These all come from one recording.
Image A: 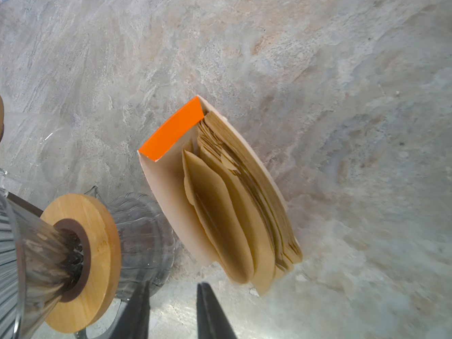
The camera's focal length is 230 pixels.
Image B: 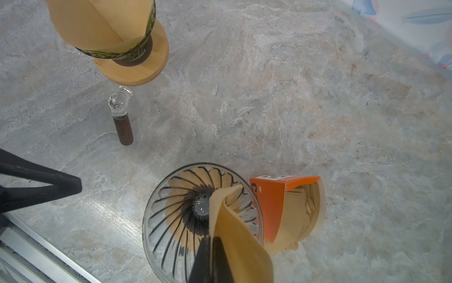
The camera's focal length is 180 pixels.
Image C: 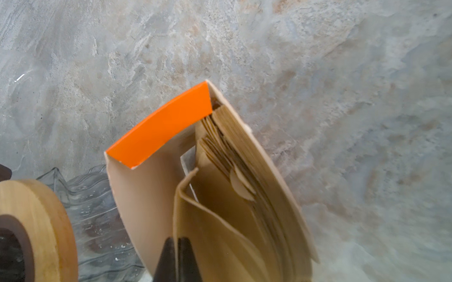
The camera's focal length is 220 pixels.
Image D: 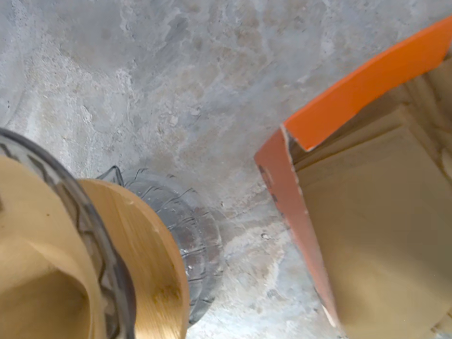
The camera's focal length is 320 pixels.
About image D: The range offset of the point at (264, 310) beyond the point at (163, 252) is 10.2 centimetres.
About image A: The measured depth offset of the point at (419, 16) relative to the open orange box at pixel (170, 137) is 7.7 centimetres.
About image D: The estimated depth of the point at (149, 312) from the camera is 12.5 centimetres.
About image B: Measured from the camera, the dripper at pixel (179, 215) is 21.0 centimetres away.
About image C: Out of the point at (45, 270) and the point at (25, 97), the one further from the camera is the point at (25, 97).
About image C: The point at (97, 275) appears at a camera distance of 14.7 centimetres.
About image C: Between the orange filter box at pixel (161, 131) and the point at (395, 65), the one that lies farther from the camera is the point at (395, 65).
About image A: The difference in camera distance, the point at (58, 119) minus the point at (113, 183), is 5.5 centimetres.
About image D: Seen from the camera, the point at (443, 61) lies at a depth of 12.2 centimetres.
